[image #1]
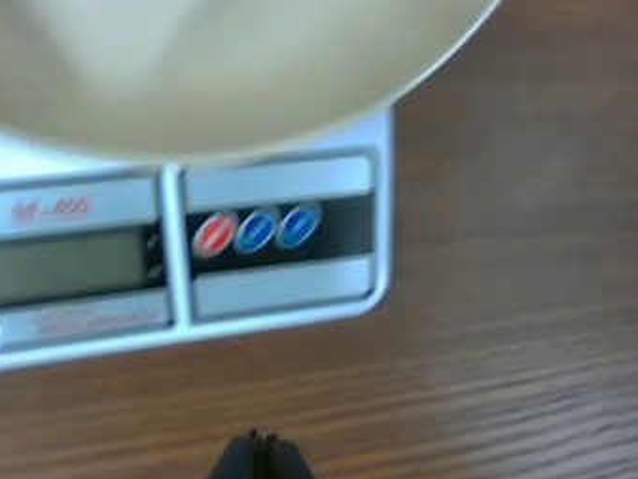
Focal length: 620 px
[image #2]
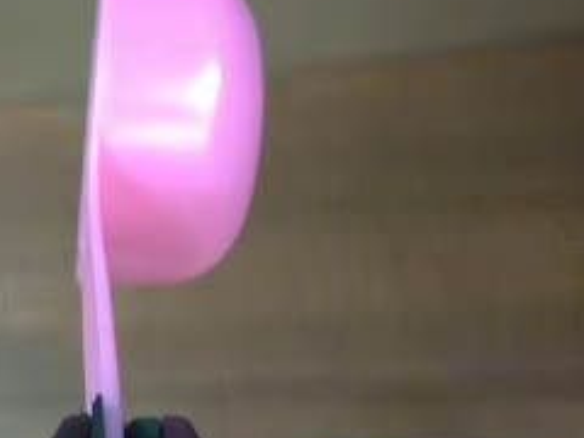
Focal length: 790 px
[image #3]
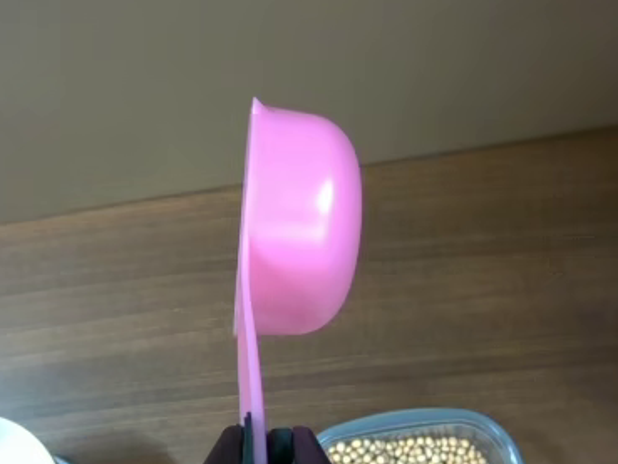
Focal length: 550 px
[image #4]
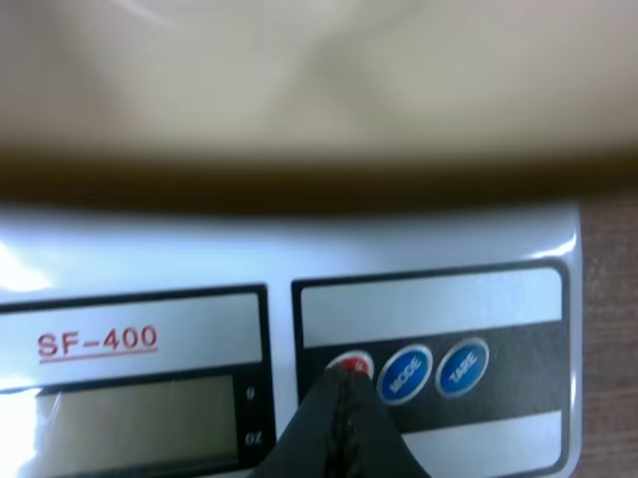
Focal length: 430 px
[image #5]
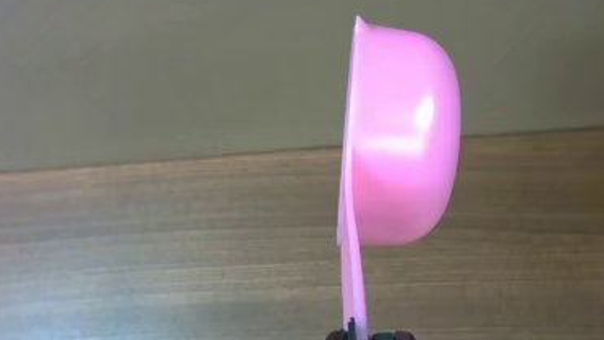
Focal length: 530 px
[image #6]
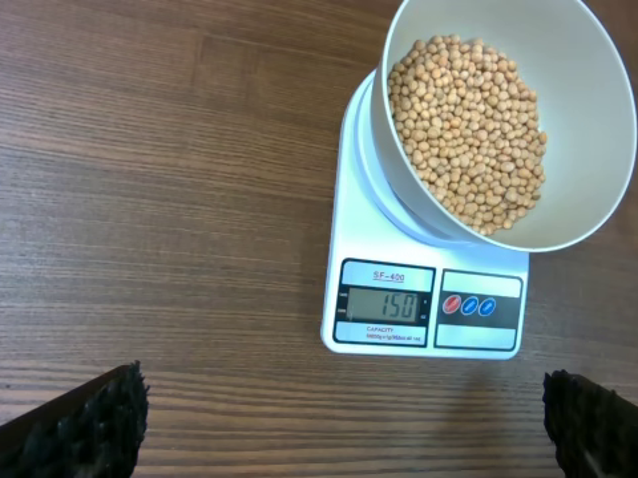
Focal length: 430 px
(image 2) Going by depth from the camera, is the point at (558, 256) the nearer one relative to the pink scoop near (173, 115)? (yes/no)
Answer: no
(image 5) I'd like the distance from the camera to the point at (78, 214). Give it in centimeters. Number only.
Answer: 63.4
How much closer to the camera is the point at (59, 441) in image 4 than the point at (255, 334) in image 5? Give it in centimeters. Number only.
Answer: 41.8
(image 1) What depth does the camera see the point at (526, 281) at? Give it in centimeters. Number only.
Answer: 26.4
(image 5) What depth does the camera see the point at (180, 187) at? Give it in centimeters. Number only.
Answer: 62.3
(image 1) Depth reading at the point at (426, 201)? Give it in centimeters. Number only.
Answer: 24.4
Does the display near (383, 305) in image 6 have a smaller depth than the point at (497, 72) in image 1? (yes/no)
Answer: no
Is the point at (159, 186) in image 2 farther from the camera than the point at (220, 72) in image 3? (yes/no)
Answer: no
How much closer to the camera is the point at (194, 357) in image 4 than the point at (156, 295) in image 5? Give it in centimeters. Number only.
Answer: 46.1
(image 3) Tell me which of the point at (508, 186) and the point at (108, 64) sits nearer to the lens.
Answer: point at (108, 64)
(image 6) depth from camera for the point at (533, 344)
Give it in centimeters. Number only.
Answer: 32.7
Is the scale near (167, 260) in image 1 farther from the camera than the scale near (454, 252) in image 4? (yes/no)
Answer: yes
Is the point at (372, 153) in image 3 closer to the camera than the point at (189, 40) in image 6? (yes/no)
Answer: no
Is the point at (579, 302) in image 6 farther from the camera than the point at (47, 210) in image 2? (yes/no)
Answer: no
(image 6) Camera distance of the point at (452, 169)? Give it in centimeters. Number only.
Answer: 26.3
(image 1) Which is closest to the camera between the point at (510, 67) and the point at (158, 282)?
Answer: point at (158, 282)
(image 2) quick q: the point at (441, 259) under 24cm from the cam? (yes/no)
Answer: no
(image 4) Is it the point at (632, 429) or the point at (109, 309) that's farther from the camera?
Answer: point at (632, 429)
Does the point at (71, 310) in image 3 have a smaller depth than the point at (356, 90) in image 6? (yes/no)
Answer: no
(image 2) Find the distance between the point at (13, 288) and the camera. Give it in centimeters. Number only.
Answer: 50.5
